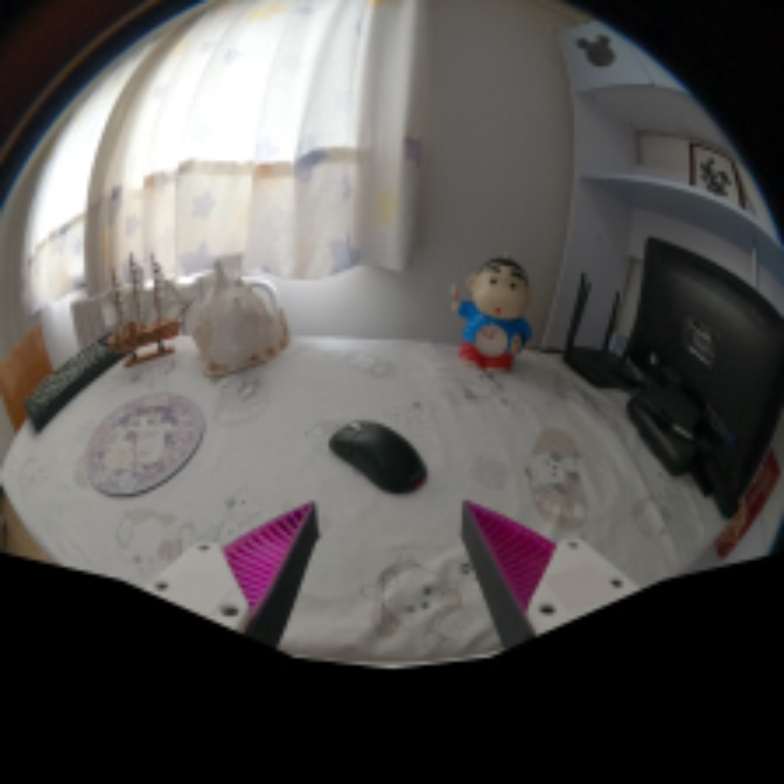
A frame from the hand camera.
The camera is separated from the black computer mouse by 339 mm.
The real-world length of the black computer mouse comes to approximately 113 mm.
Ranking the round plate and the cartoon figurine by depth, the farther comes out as the cartoon figurine.
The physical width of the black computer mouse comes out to 60 mm.
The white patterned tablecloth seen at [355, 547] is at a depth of 262 mm.
